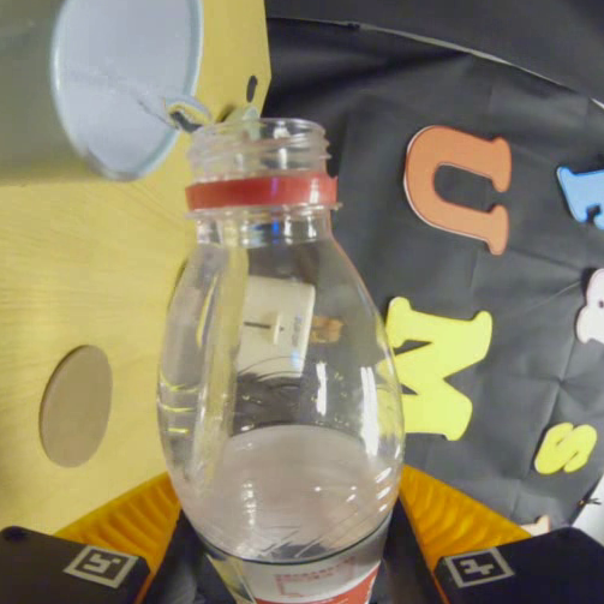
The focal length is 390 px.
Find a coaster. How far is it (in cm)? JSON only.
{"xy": [76, 406], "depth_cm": 32.4}
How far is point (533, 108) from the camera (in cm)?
84.4
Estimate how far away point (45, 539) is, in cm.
6.8
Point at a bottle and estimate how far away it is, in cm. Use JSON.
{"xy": [281, 369], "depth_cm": 8.2}
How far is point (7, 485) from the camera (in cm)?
21.5
